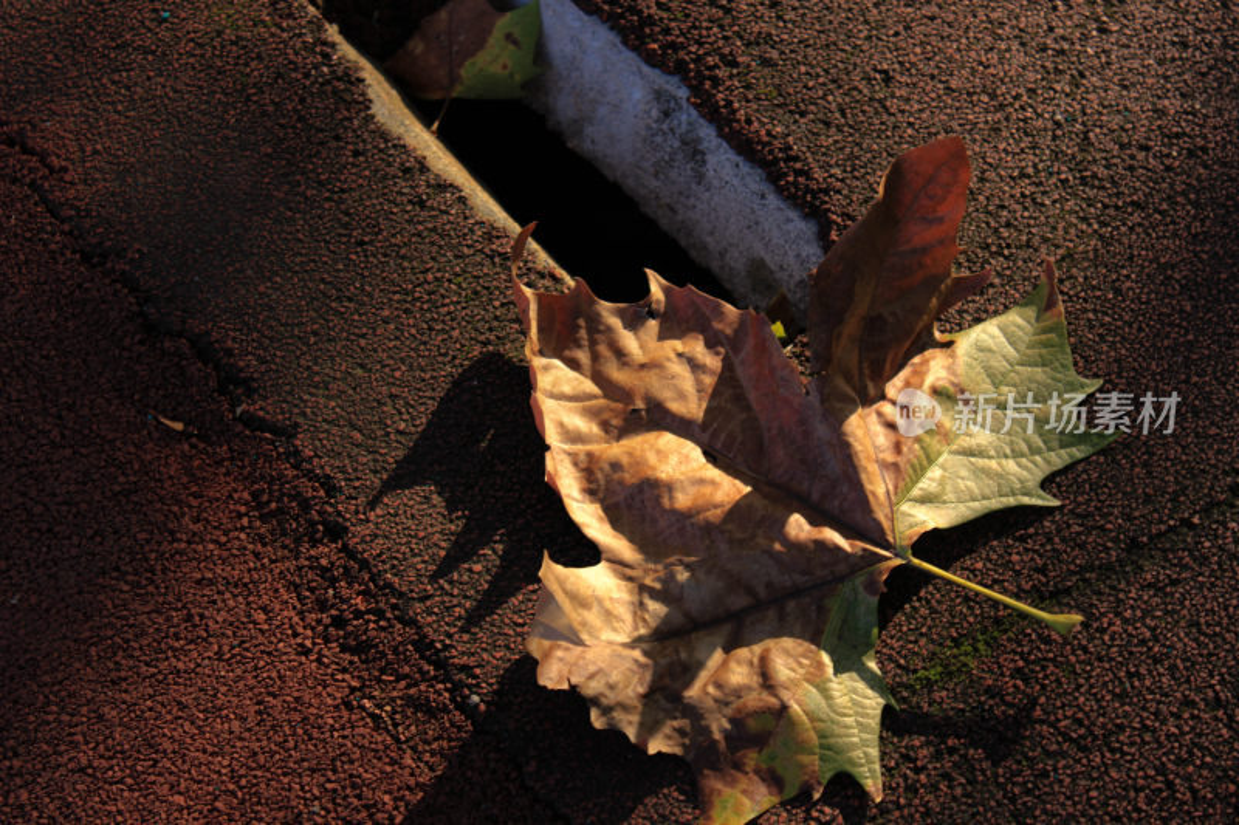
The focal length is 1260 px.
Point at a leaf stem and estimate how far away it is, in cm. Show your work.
Pixel: (1027, 610)
Edge pixels: (903, 557), (1074, 627)
Size in the image = sqrt((1074 - 903)**2 + (627 - 557)**2) = 185 px
Real size ~ 5.0 cm
Distance from the camera = focal length * real size / size in the image = 1260 * 5.0 / 185 = 34.1 cm
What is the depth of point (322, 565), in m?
0.383
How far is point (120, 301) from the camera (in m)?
0.409
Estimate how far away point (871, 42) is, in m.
0.430
